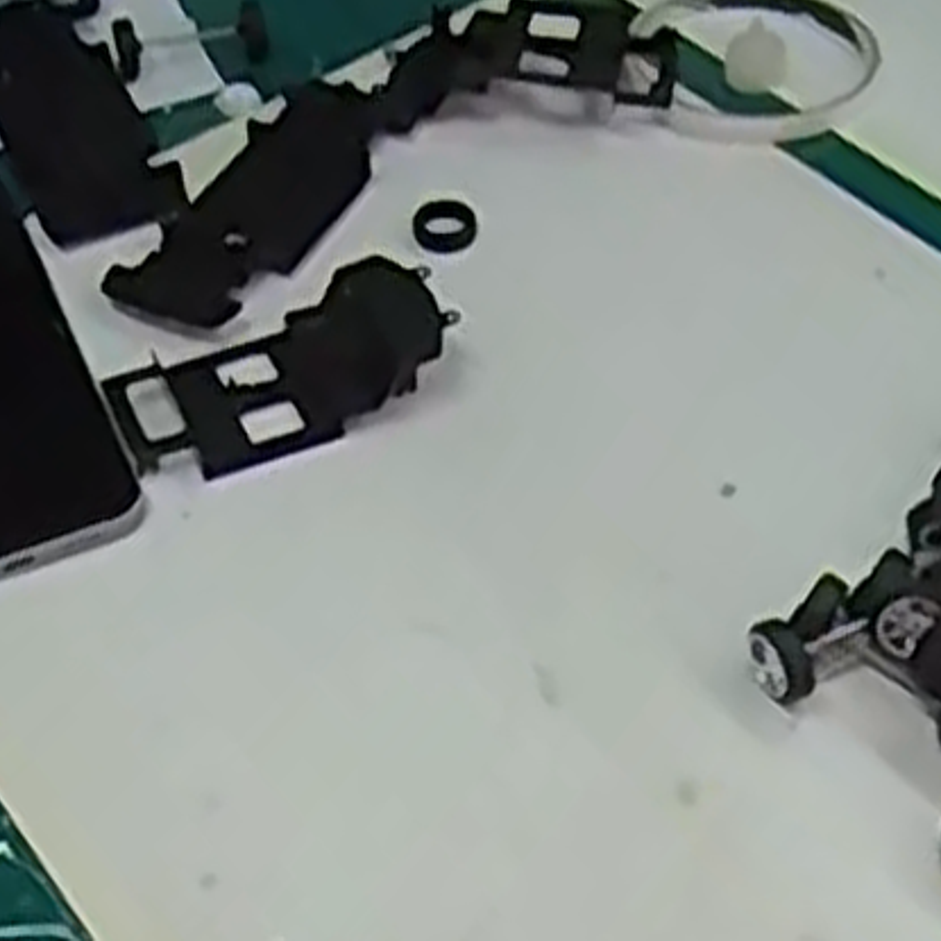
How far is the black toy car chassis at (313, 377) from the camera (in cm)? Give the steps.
Edge pixels: (136, 463), (454, 314)
Actual size ≈ 10.0 cm
Size in pixels = sqrt((454 - 136)^2 + (463 - 314)^2) = 351 px
Focal length ≈ 1740 px
Depth = focal length * actual size / size in pixels = 1740 * 10.0 / 351 = 49.6 cm
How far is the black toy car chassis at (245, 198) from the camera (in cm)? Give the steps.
Edge pixels: (370, 95), (153, 318)
Actual size ≈ 10.0 cm
Size in pixels = sqrt((370 - 153)^2 + (318 - 95)^2) = 311 px
Depth = focal length * actual size / size in pixels = 1740 * 10.0 / 311 = 55.9 cm
